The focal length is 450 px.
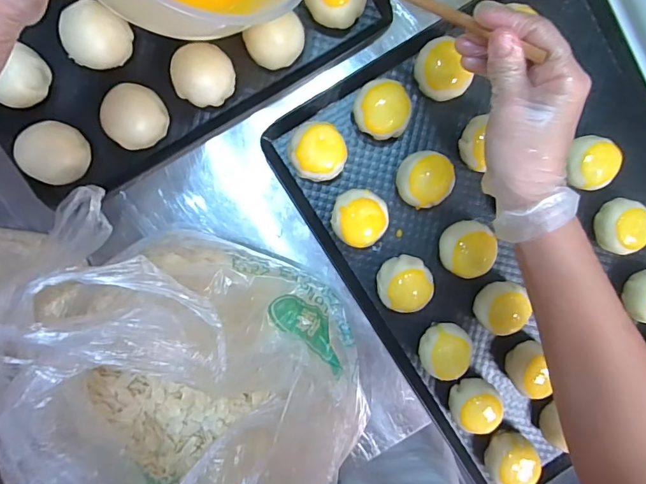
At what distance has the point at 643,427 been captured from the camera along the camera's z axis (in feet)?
0.803

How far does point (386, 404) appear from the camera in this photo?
0.446 metres

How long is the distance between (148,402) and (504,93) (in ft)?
1.136

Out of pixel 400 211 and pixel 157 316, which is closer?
pixel 157 316

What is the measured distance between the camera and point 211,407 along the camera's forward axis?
1.234ft

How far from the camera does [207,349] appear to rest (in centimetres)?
28.7

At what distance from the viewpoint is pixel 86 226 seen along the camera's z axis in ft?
1.145

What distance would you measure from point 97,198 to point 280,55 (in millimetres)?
183

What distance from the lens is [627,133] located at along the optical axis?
42.5cm

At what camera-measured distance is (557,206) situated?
0.262 metres

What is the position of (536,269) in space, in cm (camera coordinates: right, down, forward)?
(13.9, 1.8, 28.0)

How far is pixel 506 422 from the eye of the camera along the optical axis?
17.74 inches

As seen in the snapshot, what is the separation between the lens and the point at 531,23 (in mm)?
256

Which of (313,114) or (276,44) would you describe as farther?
(313,114)

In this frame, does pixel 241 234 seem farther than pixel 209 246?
Yes

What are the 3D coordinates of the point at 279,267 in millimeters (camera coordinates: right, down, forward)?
(-34, 21, 372)

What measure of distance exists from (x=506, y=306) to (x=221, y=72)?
317 mm

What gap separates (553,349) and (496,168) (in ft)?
0.412

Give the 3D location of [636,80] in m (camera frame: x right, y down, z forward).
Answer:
(0.309, -0.160, 0.412)

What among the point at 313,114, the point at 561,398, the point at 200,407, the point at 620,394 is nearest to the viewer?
the point at 620,394

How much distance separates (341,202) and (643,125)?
0.319 metres

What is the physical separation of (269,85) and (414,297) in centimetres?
22.9

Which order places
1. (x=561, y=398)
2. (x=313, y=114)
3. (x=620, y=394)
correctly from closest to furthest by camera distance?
(x=620, y=394) < (x=561, y=398) < (x=313, y=114)
